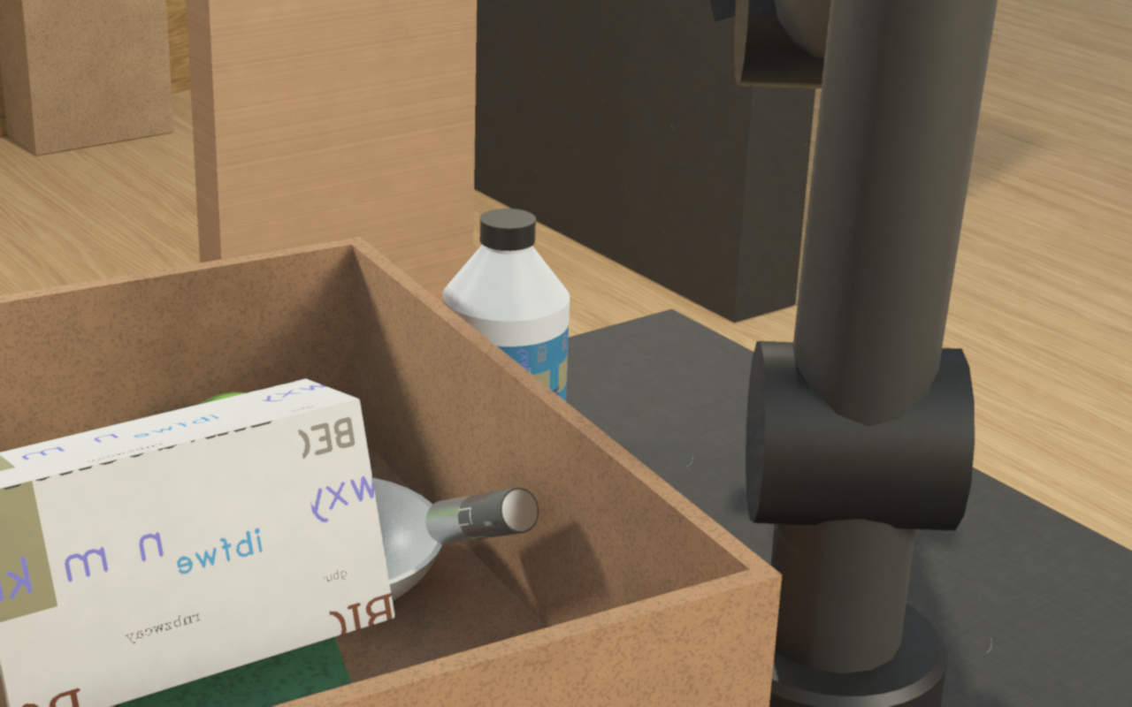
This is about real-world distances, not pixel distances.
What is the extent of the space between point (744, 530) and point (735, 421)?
0.424 ft

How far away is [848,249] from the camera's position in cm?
71.3

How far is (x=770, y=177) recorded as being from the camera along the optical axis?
109.89 inches

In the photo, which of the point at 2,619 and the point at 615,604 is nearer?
the point at 2,619

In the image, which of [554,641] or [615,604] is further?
[615,604]

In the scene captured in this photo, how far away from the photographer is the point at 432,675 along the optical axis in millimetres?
643

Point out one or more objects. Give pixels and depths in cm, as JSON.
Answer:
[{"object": "battery", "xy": [482, 516], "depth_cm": 84.4}]

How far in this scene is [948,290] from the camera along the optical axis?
0.737m

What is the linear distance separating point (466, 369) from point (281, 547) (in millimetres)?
175

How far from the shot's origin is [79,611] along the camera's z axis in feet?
2.397

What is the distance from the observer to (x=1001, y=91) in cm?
409.0

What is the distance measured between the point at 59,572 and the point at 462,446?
25.8 centimetres

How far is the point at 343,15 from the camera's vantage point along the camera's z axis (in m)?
2.225

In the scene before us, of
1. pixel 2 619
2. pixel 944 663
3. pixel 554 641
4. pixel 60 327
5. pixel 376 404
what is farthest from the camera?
pixel 376 404

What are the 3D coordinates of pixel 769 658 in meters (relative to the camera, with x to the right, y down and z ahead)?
(0.081, 0.121, 0.727)

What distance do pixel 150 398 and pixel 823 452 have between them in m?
0.407

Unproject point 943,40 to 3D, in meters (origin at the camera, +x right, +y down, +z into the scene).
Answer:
(0.137, -0.114, 0.664)

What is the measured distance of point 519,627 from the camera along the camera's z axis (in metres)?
0.884
